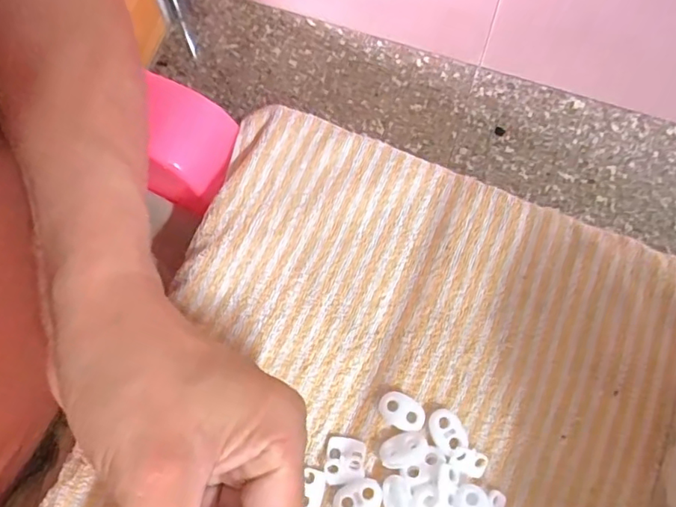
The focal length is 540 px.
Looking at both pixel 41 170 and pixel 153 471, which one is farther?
pixel 41 170

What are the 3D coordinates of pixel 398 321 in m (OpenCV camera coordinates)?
(0.031, 0.034, 0.274)

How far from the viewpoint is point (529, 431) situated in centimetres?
25.9

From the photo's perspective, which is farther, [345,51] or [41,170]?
[345,51]

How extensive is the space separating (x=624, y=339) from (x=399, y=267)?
0.391 ft

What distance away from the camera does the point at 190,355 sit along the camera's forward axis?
0.624ft

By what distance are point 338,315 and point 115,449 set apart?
0.129m

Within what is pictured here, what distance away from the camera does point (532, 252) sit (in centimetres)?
28.4

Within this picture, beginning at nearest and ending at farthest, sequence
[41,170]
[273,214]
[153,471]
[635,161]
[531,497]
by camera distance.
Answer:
[153,471]
[41,170]
[531,497]
[273,214]
[635,161]

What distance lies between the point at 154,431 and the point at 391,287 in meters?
0.143

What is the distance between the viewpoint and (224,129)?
0.312 m

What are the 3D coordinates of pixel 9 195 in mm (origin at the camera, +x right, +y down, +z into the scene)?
(-161, -28, 265)

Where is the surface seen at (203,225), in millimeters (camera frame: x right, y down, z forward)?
(-72, -15, 288)

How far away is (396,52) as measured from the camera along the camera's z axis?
2.998 feet

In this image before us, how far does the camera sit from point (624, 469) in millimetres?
253

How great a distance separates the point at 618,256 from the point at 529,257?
47mm

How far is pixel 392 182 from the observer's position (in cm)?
29.6

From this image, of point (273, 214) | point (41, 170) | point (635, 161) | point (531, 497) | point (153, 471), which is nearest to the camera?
point (153, 471)

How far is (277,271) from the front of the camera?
0.279 m

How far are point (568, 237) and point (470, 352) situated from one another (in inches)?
3.27

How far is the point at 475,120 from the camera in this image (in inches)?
35.21

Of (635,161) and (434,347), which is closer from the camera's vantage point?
(434,347)

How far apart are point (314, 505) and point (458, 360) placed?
0.317ft
